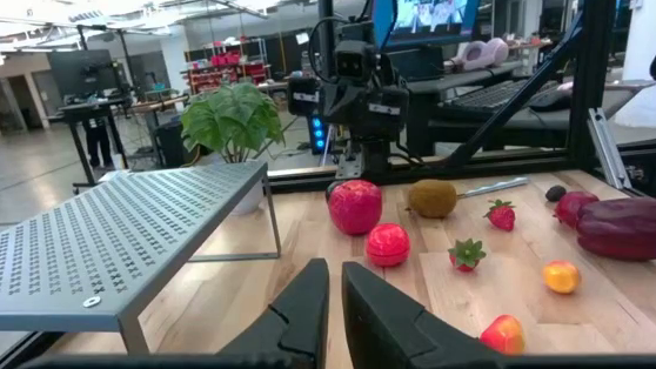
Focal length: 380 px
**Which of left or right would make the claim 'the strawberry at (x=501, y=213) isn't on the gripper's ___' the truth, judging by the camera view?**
left

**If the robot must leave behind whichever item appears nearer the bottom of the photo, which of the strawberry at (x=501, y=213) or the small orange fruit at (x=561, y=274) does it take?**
the strawberry

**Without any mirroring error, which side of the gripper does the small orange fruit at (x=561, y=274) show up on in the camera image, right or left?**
right

